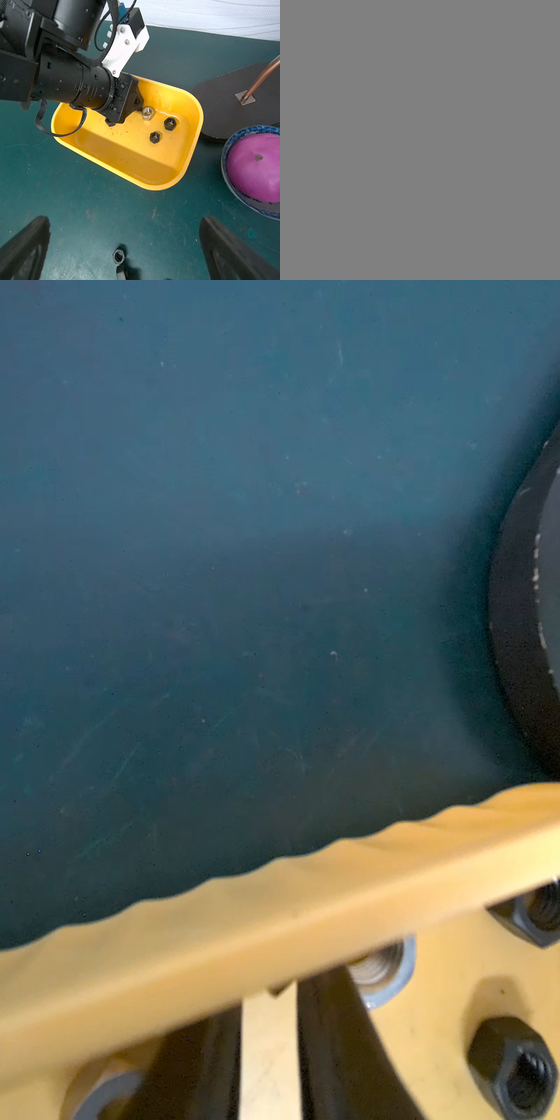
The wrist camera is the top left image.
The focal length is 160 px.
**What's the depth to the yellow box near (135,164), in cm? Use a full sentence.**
The range from the camera to the yellow box near (135,164) is 29.6 centimetres.

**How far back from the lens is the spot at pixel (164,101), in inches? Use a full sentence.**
Seen from the camera, the spot at pixel (164,101) lies at a depth of 12.3 inches.

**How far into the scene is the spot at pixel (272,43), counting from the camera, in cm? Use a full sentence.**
From the viewpoint of this photo, the spot at pixel (272,43) is 39.9 centimetres away.

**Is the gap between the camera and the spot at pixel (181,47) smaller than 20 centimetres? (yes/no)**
no

